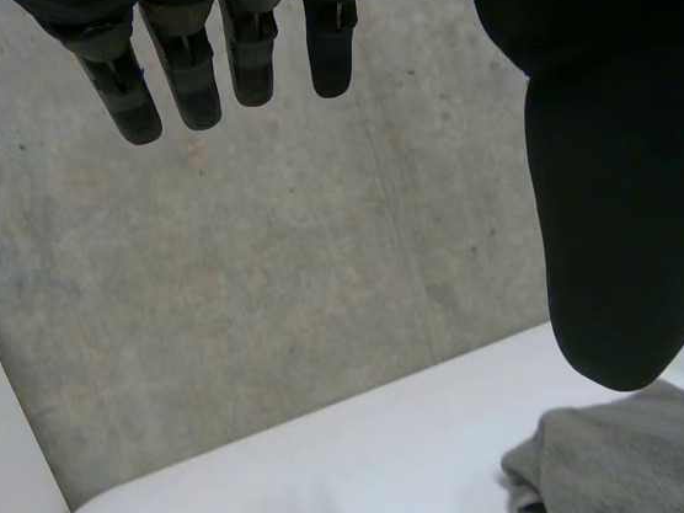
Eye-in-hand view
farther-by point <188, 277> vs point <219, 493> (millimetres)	95
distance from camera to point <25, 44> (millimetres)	599
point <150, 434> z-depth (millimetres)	675
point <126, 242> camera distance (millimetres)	645
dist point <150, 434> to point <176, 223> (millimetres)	302
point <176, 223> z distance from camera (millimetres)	653
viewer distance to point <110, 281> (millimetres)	646
